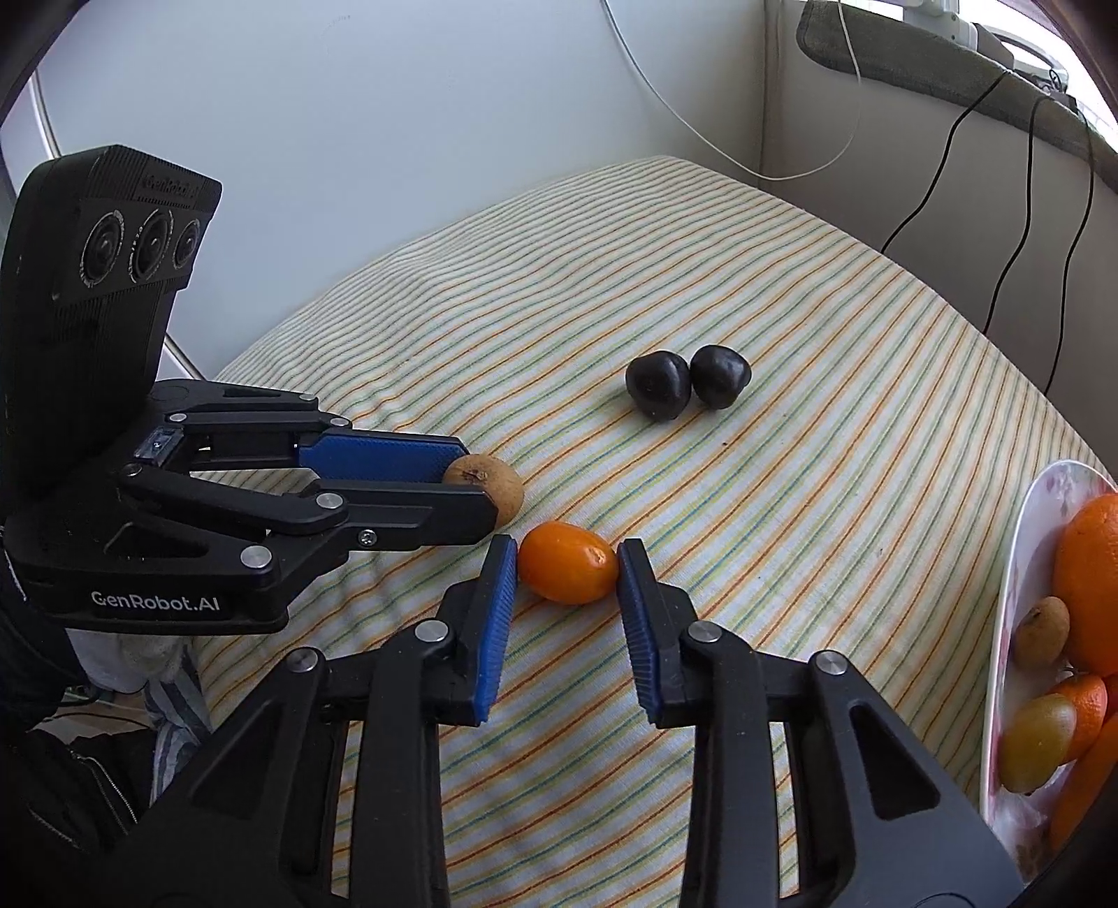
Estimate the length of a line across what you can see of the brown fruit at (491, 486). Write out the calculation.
Actual size ≈ 2.5 cm
Endpoints: (459, 458), (518, 511)
Apparent size = √((518 - 459)² + (511 - 458)²) = 79 px
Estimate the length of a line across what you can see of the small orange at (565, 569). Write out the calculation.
Actual size ≈ 2.2 cm
Endpoints: (555, 602), (579, 528)
Apparent size = √((579 - 555)² + (602 - 528)²) = 78 px
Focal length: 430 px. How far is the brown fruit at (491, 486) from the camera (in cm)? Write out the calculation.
Distance from the camera = focal length · actual size / apparent size = 430 · 2.5 / 79 = 13.6 cm
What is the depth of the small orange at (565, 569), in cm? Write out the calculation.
Distance from the camera = focal length · actual size / apparent size = 430 · 2.2 / 78 = 12.1 cm
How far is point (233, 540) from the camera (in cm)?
6.8
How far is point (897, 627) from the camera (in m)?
0.10
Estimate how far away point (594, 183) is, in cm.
28.9
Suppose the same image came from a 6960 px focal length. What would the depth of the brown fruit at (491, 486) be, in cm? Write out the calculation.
Distance from the camera = focal length · actual size / apparent size = 6960 · 2.5 / 79 = 220.3 cm
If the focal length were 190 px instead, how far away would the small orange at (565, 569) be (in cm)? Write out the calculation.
Distance from the camera = focal length · actual size / apparent size = 190 · 2.2 / 78 = 5.4 cm
